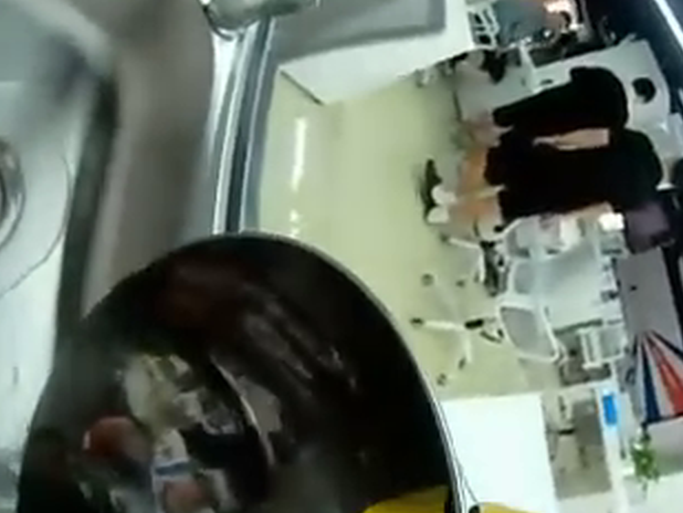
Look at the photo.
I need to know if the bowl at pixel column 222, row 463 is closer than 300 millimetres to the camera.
yes
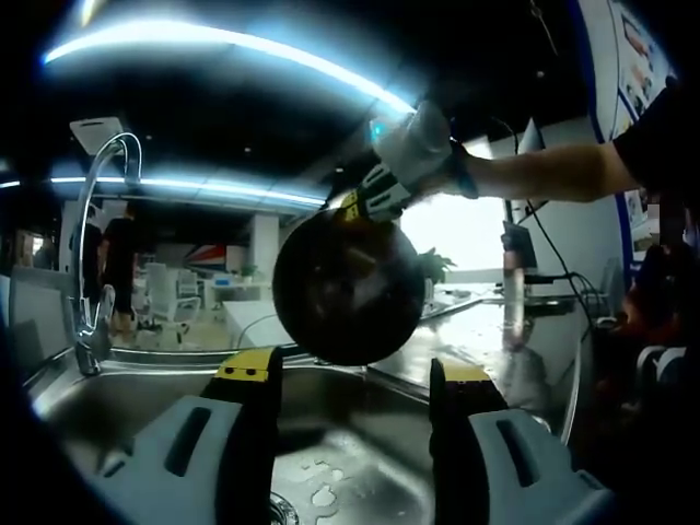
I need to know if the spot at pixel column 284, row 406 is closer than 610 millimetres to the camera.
yes
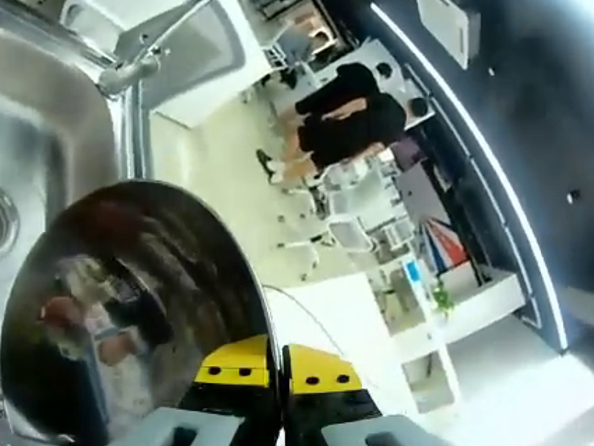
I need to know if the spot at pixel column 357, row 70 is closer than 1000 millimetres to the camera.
no
